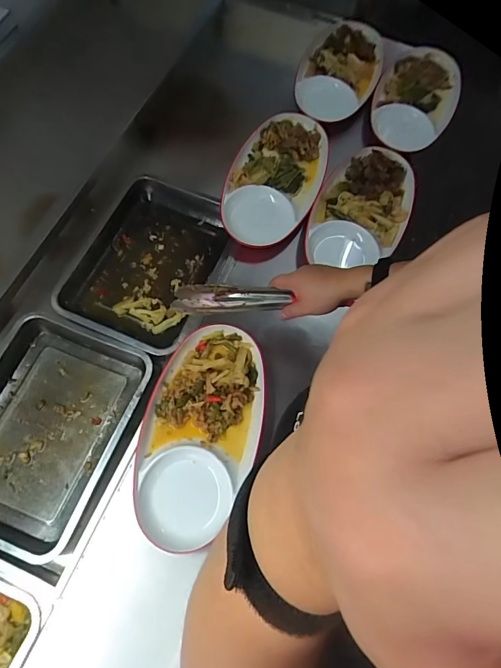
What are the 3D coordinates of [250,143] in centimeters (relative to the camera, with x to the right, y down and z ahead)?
(-0.1, -40.5, 88.8)

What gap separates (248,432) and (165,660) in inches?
13.07

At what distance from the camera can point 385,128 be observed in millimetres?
933

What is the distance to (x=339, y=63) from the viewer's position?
1031 millimetres

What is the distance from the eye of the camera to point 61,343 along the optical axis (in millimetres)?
772

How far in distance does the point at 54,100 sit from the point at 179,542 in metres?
1.071

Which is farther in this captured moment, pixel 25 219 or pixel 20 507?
pixel 25 219

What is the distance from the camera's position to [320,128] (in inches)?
36.01

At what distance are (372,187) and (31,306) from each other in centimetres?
71.8

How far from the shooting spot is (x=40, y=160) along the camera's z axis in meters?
1.202

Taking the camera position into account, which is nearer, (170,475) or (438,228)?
(170,475)

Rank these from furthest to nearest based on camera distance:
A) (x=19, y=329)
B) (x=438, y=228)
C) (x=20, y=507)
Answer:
(x=438, y=228) → (x=19, y=329) → (x=20, y=507)

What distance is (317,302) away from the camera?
61.2 centimetres

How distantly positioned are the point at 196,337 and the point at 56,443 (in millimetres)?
299

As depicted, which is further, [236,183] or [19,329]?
[236,183]

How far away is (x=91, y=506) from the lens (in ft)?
2.077

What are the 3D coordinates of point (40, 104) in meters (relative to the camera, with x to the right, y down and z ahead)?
(-0.528, -0.578, 1.050)

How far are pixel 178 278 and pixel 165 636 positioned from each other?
0.595 m

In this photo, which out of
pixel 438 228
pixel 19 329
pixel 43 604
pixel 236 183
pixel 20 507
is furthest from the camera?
pixel 438 228

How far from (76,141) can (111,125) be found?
4.39 inches

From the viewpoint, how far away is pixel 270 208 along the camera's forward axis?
2.675ft

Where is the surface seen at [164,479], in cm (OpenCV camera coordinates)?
(-12.8, 21.6, 61.9)

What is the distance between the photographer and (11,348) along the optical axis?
0.758 m
